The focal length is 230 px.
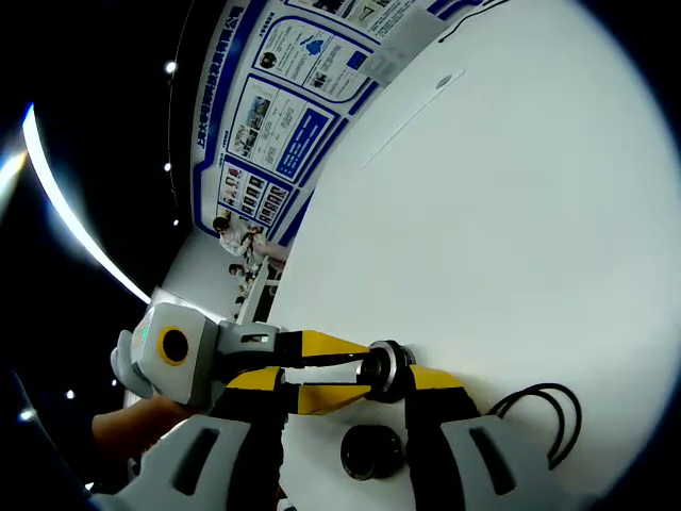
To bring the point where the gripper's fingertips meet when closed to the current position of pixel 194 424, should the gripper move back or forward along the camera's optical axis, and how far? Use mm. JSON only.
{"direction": "back", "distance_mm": 80}

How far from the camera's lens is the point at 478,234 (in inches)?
5.09

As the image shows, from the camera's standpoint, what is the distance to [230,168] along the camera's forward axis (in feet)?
8.406

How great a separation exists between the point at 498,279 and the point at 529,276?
0.065 feet

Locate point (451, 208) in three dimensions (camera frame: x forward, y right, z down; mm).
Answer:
(163, 85, -45)

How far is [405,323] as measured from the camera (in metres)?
0.157

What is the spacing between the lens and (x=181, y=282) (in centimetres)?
347.1

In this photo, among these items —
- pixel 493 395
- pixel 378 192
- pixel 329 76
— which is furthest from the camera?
pixel 329 76

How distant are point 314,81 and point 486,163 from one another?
2.151 m

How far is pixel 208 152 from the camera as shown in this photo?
7.655ft

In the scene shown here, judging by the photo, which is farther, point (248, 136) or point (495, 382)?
point (248, 136)

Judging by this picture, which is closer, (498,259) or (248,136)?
(498,259)

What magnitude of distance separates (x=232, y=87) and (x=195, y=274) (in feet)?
10.987

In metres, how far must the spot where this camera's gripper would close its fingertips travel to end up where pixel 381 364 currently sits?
0.019

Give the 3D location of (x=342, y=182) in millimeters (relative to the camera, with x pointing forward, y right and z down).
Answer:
(548, -8, -208)

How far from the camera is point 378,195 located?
311 millimetres

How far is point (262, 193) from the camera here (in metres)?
2.923

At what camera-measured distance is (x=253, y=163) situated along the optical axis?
2479 mm

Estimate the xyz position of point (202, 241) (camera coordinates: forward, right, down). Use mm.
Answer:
(3888, -2870, -471)

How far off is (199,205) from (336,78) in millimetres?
3131

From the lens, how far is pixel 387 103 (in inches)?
20.83

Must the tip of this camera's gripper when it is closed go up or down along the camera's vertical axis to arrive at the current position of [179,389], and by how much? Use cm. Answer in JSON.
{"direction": "down", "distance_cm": 2.5}

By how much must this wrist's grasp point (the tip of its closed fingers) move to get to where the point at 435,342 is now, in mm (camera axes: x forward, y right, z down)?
(0, 52, -14)

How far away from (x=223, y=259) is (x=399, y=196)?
14.500ft

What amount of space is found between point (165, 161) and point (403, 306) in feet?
11.391

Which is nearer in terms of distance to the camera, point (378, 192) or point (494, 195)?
point (494, 195)

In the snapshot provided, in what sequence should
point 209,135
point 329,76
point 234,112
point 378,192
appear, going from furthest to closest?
point 209,135, point 234,112, point 329,76, point 378,192
